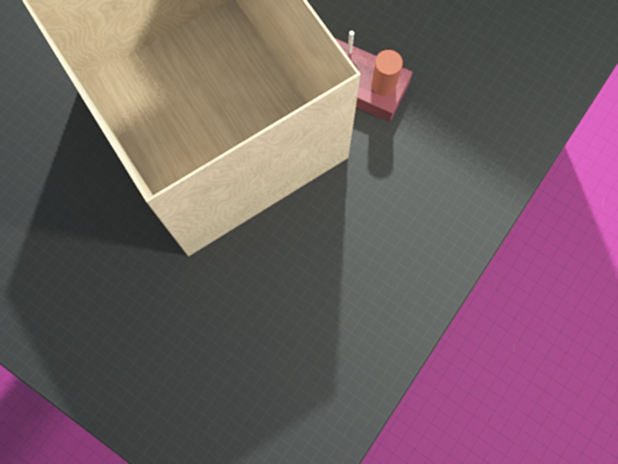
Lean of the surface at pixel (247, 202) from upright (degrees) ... 0
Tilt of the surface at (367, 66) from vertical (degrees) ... 90
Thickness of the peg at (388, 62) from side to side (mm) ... 27
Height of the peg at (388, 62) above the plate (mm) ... 49
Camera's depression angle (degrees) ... 75
